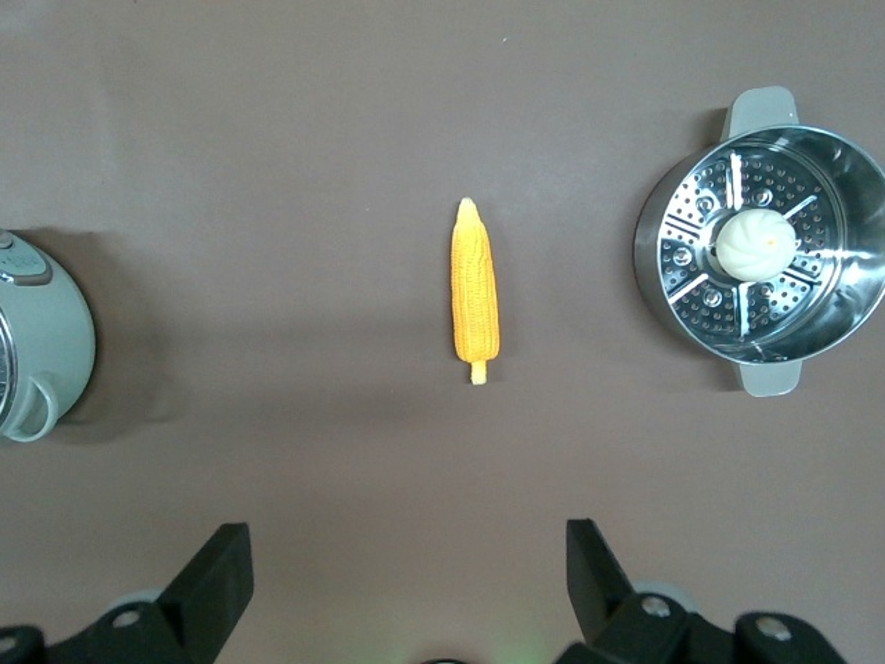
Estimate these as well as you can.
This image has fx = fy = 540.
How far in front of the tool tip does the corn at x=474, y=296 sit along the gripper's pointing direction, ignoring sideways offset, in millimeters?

425 millimeters

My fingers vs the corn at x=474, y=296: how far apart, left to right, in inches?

right by 1.8 inches

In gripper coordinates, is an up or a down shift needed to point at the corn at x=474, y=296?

up

